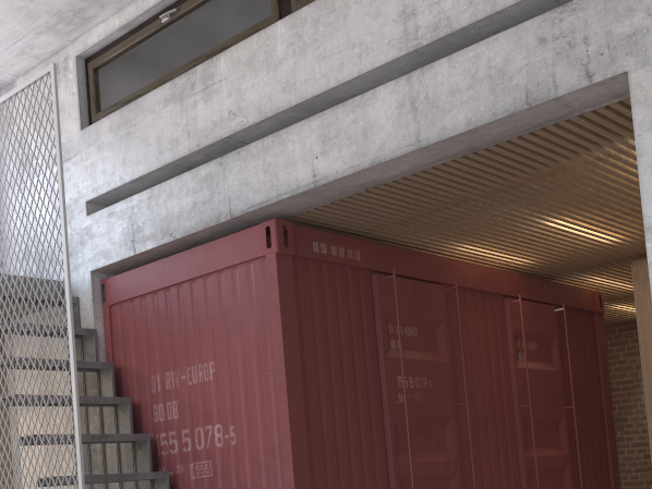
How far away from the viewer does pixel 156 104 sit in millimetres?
7210

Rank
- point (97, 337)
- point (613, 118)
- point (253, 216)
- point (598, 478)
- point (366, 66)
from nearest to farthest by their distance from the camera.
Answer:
1. point (613, 118)
2. point (366, 66)
3. point (253, 216)
4. point (97, 337)
5. point (598, 478)

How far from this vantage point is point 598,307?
9.92 meters

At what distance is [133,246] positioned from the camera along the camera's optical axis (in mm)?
7198

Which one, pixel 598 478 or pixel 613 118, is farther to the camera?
pixel 598 478

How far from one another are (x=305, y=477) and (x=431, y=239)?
234 cm

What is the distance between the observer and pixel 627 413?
41.5 feet

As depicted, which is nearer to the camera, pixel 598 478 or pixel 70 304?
pixel 70 304

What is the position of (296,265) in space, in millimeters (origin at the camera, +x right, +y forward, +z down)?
(-203, 6542, 142)

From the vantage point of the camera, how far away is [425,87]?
5638 millimetres

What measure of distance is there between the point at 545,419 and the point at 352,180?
12.3 feet

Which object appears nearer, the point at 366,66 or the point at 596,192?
the point at 366,66

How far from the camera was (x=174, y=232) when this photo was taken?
6.90 metres

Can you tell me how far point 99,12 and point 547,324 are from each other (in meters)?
4.72

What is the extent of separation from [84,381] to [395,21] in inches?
141

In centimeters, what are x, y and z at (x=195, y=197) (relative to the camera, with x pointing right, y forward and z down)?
(-91, 680, -32)

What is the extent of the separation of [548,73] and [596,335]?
530 centimetres

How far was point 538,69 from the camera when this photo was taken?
17.0ft

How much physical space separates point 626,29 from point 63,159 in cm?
465

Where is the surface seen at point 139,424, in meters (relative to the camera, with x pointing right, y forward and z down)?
(-1.42, 7.10, 1.34)

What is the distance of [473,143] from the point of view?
5614mm

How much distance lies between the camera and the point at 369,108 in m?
5.89

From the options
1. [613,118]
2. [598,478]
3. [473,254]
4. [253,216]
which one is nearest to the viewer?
[613,118]
